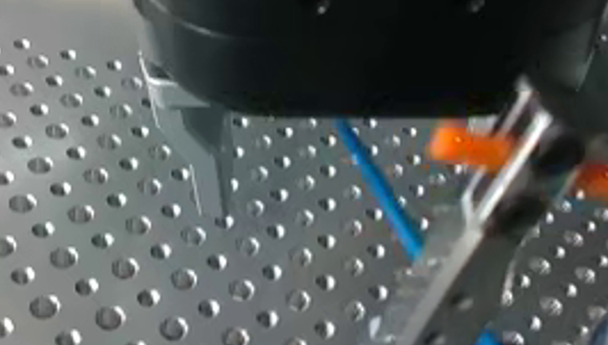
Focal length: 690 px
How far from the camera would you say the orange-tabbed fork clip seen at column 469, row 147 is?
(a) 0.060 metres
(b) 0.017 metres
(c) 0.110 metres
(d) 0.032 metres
a
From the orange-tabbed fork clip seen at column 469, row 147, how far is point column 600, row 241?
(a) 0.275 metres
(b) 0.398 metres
a
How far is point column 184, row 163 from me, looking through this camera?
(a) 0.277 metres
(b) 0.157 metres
a
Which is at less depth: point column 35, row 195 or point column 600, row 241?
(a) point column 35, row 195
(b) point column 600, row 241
a
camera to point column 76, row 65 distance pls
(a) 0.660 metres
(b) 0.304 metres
b
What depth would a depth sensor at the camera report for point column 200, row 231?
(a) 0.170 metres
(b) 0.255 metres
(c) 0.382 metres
b
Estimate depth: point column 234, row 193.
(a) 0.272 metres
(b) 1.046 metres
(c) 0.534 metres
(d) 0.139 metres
a
